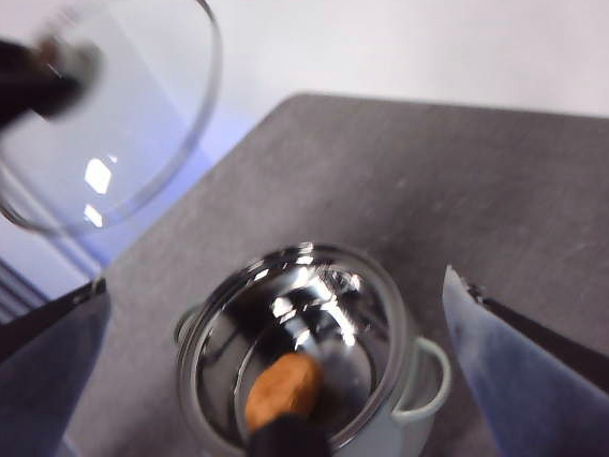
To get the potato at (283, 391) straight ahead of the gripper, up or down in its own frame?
down
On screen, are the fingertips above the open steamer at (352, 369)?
yes
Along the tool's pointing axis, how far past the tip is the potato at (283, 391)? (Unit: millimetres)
248
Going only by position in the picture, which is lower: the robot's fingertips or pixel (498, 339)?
pixel (498, 339)
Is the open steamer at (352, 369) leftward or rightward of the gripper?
right
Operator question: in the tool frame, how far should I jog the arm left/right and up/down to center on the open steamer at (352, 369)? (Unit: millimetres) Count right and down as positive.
(79, 293)
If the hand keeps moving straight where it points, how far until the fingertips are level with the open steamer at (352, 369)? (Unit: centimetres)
30.9
